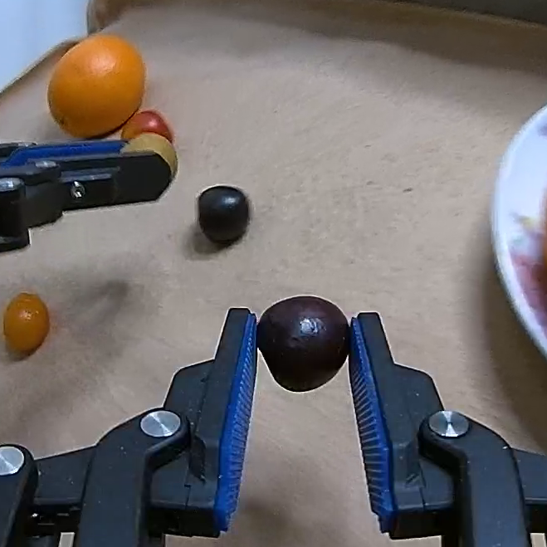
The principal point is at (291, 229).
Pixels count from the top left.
[request] Please provide the camera-relative position of the dark plum as an (x, y, z) triple in centimeters, using the convention x right, y down, z forward.
[reply] 0.1, 3.3, 11.5
